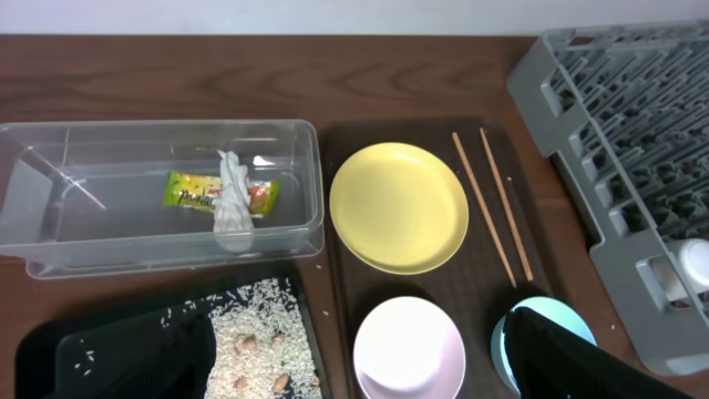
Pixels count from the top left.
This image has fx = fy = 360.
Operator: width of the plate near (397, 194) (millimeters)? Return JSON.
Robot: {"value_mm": 183}
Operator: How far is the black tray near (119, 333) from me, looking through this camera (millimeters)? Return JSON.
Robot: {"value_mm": 376}
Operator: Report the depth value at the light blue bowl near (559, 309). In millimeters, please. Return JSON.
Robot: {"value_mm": 422}
